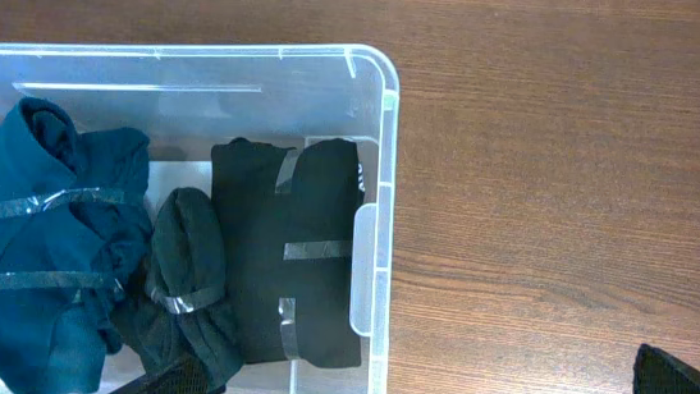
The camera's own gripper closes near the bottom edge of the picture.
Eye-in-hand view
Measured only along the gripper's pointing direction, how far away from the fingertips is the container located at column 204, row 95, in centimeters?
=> About 25.7 centimeters along the axis.
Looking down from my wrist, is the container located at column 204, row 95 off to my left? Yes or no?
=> Yes
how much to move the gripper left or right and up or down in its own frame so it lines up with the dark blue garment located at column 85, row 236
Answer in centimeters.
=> Shift 24.3 centimeters left and 6.6 centimeters down.
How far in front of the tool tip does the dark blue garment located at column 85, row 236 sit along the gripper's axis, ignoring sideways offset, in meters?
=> Roughly 0.209 meters.
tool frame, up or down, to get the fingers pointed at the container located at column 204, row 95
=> Shift up.
